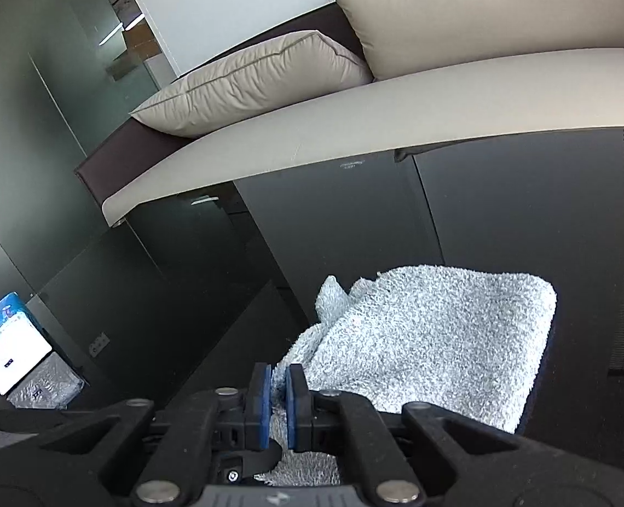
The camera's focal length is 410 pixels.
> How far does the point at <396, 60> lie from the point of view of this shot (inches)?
44.8 inches.
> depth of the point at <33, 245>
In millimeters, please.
2556 millimeters.
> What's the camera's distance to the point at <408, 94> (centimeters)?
87.9 centimeters.
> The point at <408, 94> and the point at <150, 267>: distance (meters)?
0.678 meters.
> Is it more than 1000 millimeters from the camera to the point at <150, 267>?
No.
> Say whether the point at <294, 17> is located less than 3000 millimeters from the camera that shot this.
Yes.
